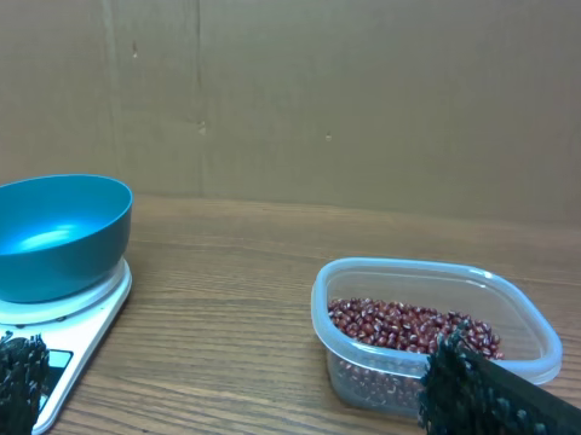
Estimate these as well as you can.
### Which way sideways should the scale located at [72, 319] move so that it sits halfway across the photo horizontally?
right

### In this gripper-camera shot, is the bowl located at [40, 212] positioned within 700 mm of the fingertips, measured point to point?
Yes

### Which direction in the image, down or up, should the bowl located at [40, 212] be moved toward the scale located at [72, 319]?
down

